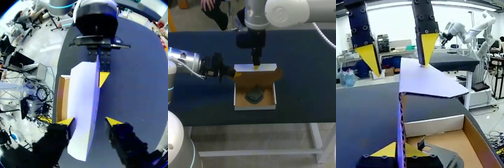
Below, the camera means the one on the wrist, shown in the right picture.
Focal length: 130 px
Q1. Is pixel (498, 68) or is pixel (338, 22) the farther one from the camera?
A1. It's pixel (338, 22).

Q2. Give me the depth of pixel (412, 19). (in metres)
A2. It's roughly 4.45 m from the lens.

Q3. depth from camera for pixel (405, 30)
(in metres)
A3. Its depth is about 4.52 m.

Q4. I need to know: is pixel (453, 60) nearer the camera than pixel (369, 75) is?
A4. yes

